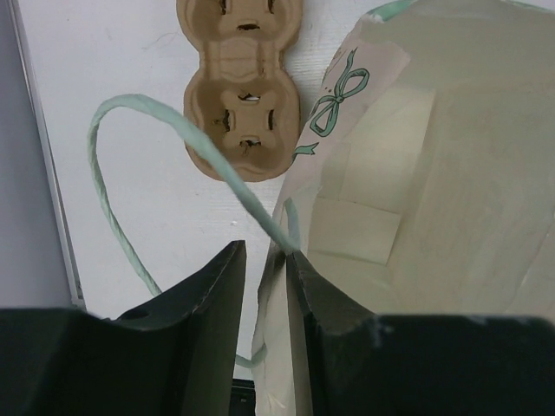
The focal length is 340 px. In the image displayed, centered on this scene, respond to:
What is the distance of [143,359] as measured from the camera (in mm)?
48

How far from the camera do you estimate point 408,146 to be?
330mm

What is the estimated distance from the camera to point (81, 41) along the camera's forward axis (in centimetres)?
36.7

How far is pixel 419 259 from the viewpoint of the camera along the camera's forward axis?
1.069 feet

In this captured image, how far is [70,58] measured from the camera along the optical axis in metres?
0.375

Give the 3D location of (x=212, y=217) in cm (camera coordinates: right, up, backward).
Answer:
(-7.8, -0.7, -41.7)

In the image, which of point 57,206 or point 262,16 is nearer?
point 262,16

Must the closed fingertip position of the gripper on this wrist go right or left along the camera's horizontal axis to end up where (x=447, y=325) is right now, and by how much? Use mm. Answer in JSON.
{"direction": "right", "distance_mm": 22}

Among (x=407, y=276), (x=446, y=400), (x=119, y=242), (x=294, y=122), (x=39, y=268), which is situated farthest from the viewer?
(x=39, y=268)

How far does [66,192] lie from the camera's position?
17.00 inches

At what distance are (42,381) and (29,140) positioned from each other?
51.2 cm

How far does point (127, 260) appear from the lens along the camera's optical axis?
449mm

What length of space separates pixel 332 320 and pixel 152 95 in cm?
37.3

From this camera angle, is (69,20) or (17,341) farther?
(69,20)

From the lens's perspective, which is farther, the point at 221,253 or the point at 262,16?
the point at 262,16

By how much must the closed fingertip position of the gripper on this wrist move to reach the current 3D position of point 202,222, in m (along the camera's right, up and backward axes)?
(-0.085, 0.004, -0.271)

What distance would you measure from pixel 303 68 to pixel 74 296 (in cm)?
45.5

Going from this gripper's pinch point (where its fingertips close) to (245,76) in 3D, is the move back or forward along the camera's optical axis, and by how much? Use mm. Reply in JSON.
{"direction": "forward", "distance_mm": 146}

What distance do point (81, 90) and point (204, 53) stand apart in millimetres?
186

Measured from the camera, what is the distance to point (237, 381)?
494 millimetres

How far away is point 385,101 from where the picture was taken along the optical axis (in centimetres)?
32.1

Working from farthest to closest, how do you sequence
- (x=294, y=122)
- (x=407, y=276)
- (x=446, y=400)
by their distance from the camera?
(x=407, y=276), (x=294, y=122), (x=446, y=400)

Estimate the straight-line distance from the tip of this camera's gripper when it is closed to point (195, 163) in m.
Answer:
0.197

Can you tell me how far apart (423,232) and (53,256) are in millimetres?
498

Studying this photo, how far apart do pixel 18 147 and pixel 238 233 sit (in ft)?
0.971

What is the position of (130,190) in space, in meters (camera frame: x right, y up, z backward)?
(-0.179, 0.027, -0.418)

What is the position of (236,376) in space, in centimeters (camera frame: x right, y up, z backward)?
(-5.8, -24.1, -49.6)
